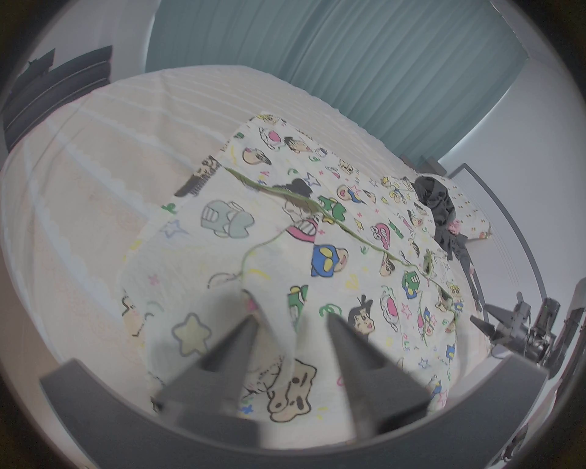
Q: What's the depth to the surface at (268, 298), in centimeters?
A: 12
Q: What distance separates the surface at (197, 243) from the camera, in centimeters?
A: 11
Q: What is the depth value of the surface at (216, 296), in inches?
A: 4
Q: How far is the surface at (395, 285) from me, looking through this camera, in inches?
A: 8
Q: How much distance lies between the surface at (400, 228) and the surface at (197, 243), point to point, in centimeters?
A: 35
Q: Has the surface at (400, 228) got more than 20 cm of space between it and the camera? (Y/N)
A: Y.
